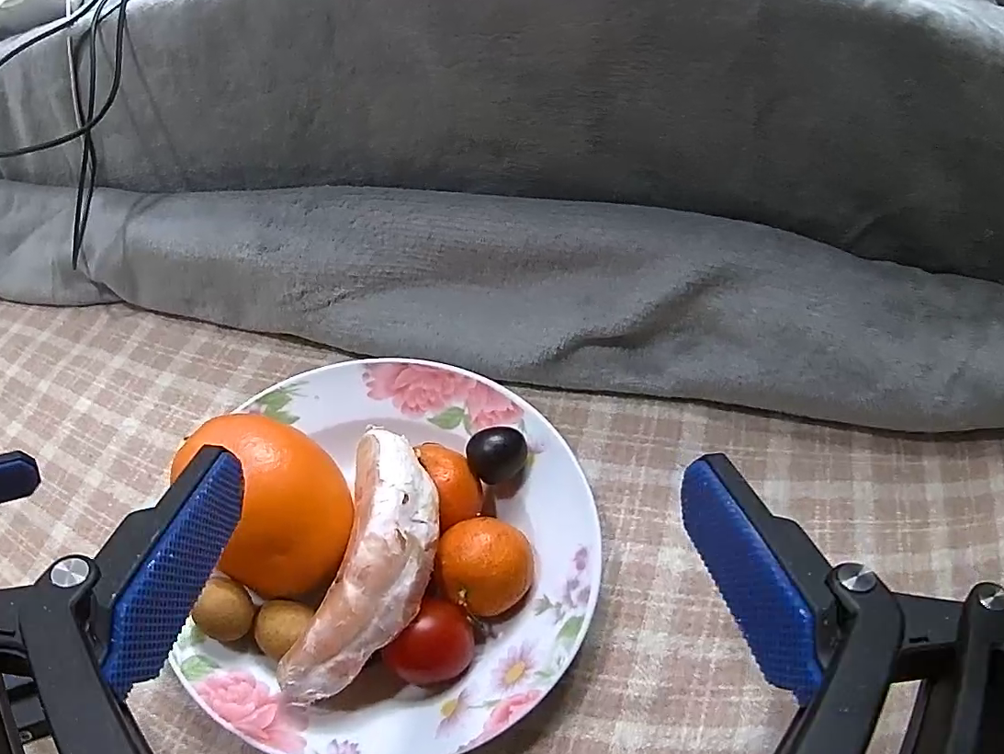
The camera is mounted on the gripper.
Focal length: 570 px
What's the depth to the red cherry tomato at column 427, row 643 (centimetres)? 16.2 cm.
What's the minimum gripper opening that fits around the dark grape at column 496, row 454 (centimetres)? It's about 2.4 cm across.
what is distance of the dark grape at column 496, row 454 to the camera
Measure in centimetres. It's roughly 21.1 cm from the lens.
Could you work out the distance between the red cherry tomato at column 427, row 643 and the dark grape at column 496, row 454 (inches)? I'd say 3.0 in.
